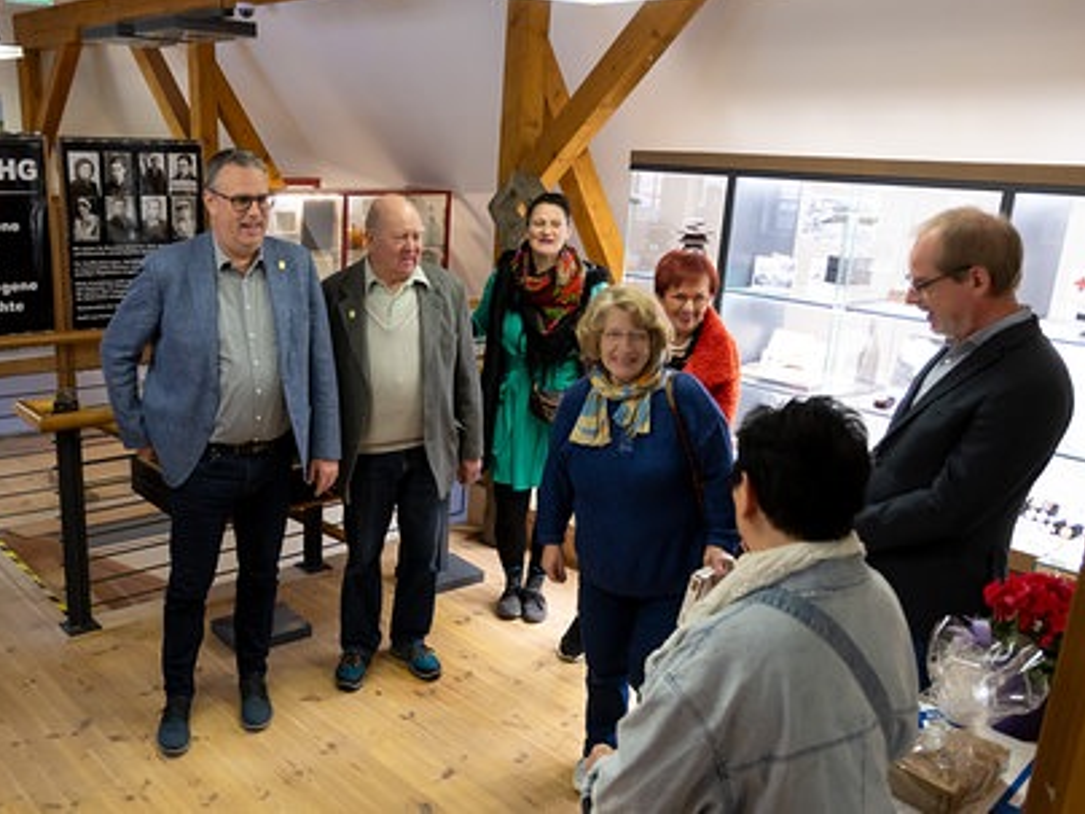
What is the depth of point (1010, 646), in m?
1.744
